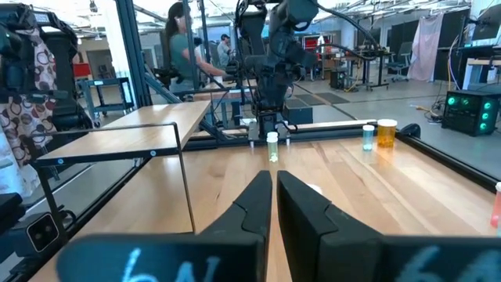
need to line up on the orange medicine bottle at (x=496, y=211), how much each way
35.1 cm to the right / 17.2 cm down

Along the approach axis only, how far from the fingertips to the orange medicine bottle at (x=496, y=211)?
About 21.2 cm

